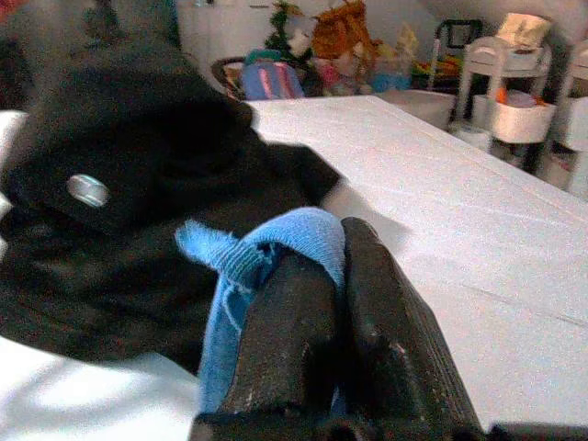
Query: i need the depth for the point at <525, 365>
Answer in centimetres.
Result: 17.4 centimetres
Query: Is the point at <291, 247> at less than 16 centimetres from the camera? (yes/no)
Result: yes
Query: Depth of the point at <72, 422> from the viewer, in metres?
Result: 0.156 metres
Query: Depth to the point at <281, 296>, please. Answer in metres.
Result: 0.065 metres
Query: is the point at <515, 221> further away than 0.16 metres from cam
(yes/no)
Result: yes
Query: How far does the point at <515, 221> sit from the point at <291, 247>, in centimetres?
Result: 28.4 centimetres
